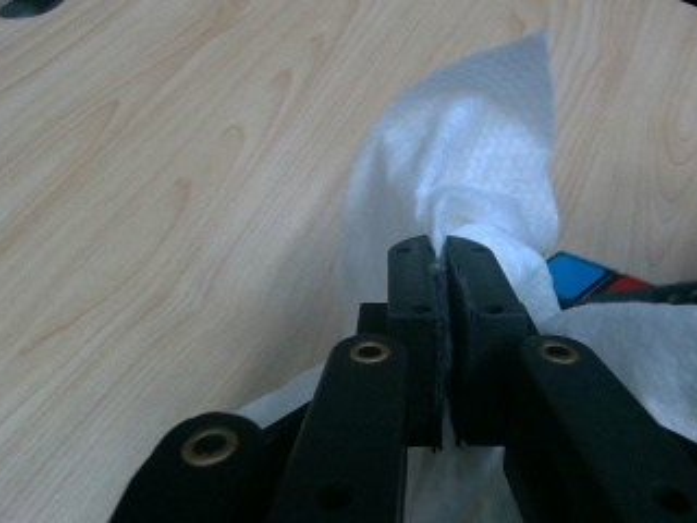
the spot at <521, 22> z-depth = 30 centimetres
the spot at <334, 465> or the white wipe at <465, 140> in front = the spot at <334, 465>
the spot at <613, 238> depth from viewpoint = 23 centimetres
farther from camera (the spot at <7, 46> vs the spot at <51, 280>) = the spot at <7, 46>
